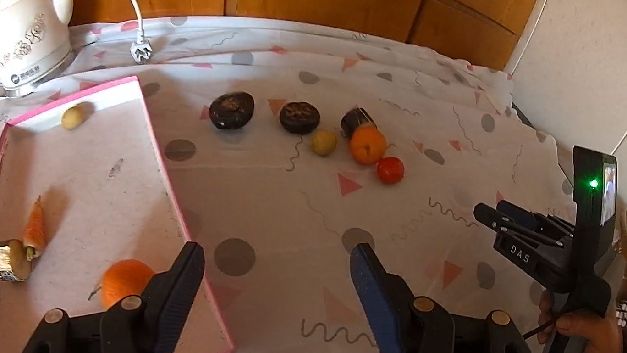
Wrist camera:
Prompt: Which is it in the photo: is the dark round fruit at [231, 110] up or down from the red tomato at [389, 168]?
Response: up

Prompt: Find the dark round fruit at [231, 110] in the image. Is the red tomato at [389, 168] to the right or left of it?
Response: right

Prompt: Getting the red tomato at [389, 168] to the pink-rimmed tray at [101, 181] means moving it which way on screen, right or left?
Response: left

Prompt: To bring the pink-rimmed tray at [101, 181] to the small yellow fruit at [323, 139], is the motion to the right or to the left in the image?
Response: right

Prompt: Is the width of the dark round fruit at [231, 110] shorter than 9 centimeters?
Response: yes

